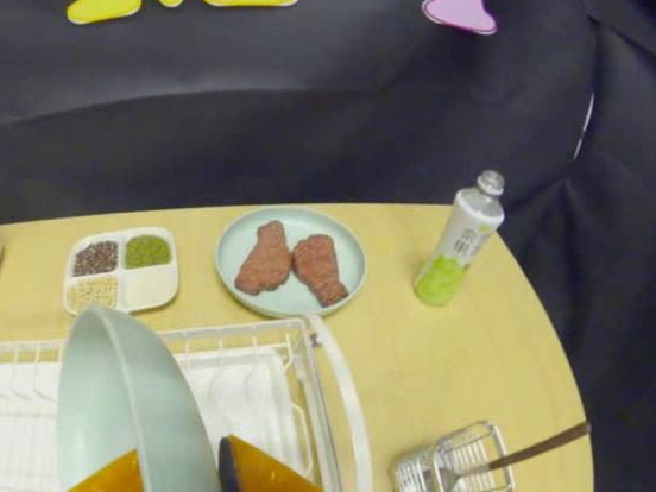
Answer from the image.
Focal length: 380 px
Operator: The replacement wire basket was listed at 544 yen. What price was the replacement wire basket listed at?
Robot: It was listed at 544 yen.
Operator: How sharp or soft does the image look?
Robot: Slightly soft and grainy
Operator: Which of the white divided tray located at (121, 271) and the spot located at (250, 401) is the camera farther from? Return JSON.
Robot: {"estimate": "white divided tray"}
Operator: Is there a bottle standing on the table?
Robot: Yes, there is.
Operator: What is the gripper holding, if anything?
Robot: It is holding a pale green plate or bowl.
